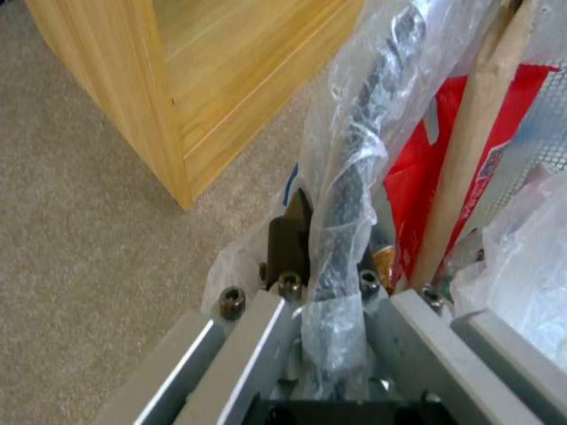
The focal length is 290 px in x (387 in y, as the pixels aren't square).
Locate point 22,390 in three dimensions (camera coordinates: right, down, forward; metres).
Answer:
(-0.301, 0.155, 0.330)

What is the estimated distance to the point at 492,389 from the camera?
63 mm

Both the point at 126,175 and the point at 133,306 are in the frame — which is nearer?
the point at 133,306

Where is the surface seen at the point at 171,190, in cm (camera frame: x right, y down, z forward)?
(-16.8, -2.5, 43.4)

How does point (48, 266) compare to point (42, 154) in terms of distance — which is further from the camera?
point (42, 154)

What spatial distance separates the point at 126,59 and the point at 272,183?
0.803 feet

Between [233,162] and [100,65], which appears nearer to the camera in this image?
[100,65]

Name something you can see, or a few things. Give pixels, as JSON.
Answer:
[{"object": "red wrapper", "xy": [419, 172]}, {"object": "wooden stick", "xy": [467, 159]}]

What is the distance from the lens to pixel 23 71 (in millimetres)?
501

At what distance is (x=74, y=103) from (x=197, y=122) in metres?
0.261

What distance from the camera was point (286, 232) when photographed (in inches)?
4.73

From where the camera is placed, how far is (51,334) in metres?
0.355

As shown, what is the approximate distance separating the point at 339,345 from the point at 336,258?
0.071 ft

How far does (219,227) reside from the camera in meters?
0.439

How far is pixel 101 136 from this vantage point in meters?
0.469

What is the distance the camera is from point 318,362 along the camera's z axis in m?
0.095

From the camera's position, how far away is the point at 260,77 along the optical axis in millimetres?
441

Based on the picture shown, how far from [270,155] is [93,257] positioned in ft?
0.948
